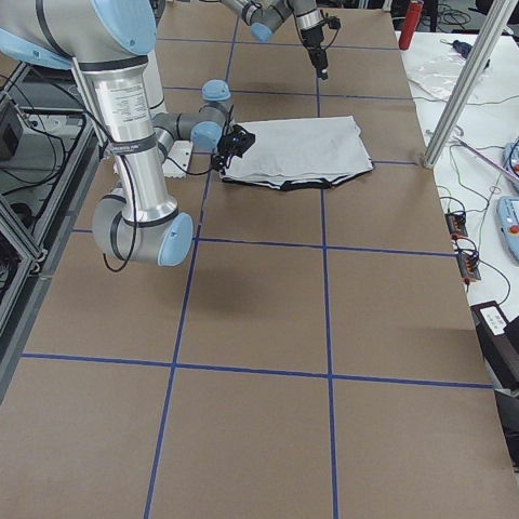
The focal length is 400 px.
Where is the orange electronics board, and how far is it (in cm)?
(456, 226), 138.1 cm
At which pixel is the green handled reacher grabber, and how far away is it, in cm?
(504, 172), 153.9 cm
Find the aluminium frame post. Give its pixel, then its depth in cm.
(498, 20), 101.5 cm
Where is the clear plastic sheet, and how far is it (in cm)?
(439, 74), 197.0 cm
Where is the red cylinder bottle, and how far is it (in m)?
(412, 17), 1.977 m
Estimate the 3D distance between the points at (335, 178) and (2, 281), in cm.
169.3
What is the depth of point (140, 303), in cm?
112.5
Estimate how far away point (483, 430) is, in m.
0.93
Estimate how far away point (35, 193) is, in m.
2.35
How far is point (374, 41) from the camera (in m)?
1.96
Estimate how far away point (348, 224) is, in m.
1.30
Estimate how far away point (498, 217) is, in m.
1.43
